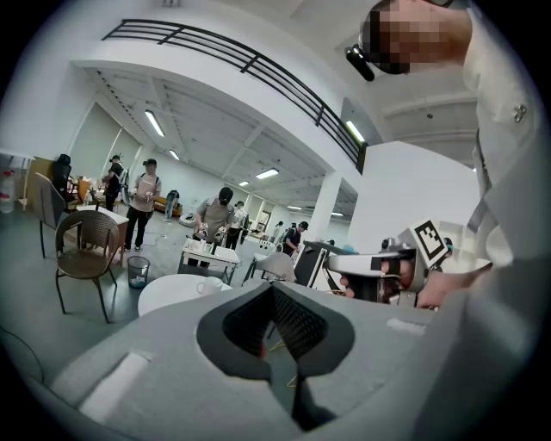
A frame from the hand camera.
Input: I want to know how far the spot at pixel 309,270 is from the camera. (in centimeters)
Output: around 145.5 cm
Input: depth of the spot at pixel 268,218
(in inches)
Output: around 232.0 in
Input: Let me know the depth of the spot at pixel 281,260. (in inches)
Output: around 59.8 in
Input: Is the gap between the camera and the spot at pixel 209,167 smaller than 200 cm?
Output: no
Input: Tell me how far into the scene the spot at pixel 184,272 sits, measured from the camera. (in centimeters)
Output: around 139.6 cm
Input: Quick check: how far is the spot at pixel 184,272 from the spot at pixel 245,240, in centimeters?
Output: around 280.4 cm
